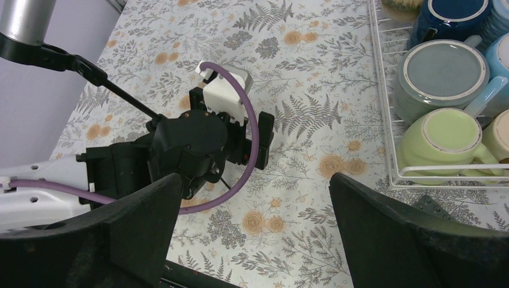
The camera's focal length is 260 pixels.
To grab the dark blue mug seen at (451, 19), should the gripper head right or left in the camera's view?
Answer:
Right.
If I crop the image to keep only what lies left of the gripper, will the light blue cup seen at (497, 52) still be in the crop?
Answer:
No.
